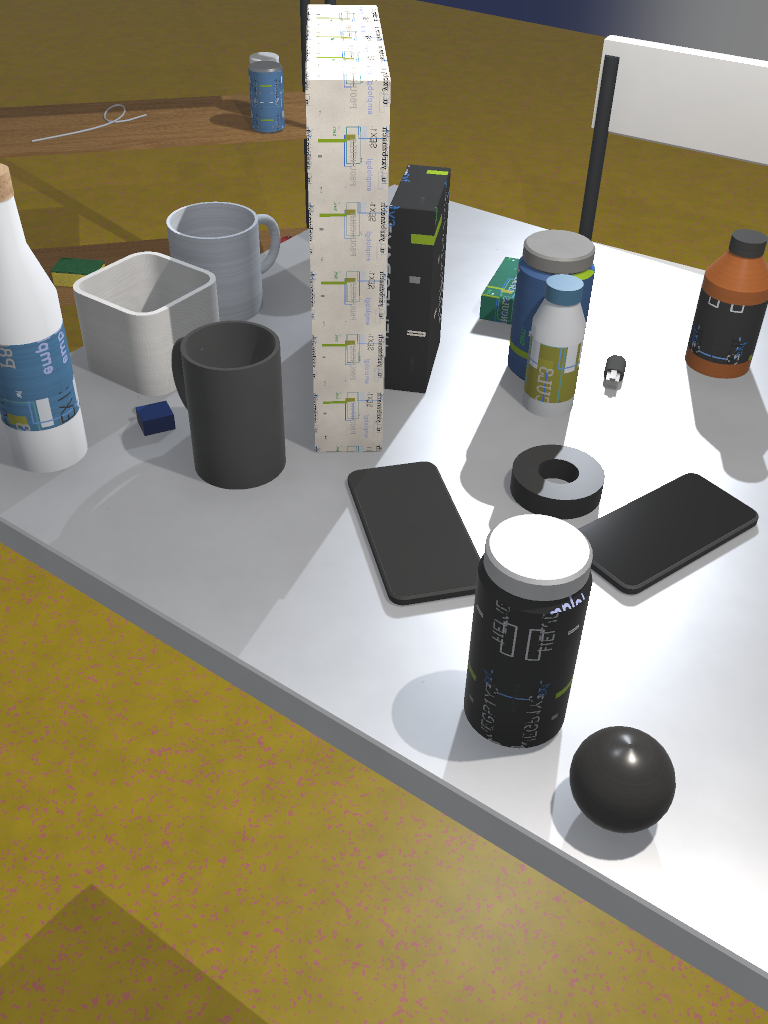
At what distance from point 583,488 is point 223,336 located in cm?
30.0

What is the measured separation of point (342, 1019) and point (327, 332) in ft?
3.157

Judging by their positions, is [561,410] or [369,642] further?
[561,410]

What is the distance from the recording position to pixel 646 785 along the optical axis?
1.739 ft

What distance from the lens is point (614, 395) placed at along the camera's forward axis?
0.911 m

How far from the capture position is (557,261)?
2.764 ft

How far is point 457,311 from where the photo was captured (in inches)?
40.41

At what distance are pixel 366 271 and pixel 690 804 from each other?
41.8 centimetres

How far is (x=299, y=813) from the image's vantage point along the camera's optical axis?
1.552m

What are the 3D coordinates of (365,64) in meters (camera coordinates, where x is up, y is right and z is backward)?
(0.297, -0.012, -0.675)

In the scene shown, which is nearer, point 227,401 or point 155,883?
point 227,401

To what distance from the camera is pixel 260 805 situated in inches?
61.46

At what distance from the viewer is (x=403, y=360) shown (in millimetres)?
889

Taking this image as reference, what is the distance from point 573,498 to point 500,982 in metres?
0.870

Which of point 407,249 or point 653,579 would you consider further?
point 407,249

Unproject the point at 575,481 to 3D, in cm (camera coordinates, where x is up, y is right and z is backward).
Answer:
(2.3, 14.7, -78.0)

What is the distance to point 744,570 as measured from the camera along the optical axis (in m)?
0.734
